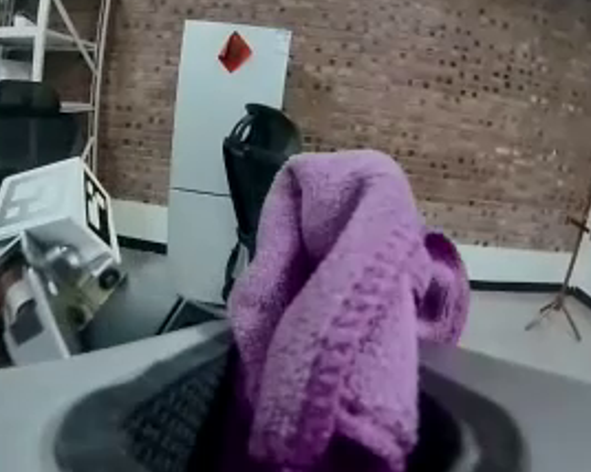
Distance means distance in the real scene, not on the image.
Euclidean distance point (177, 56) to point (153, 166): 28.7 in.
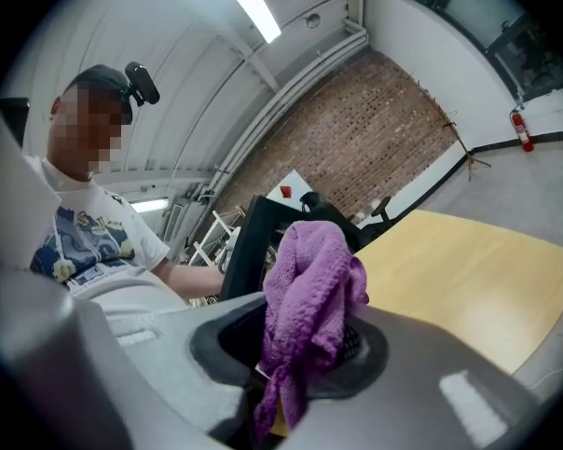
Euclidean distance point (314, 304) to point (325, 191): 82.2 in.
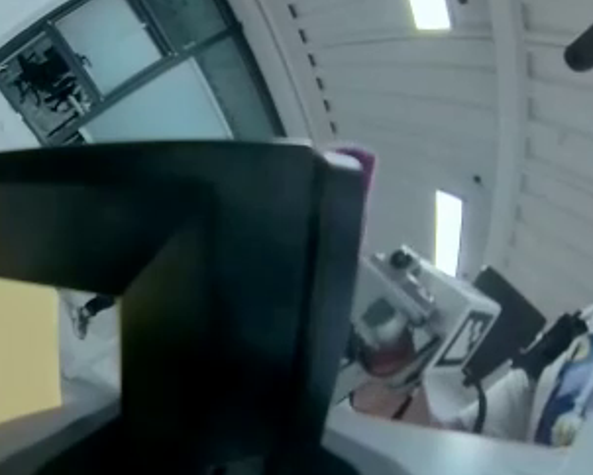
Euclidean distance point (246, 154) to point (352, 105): 109.0 in.
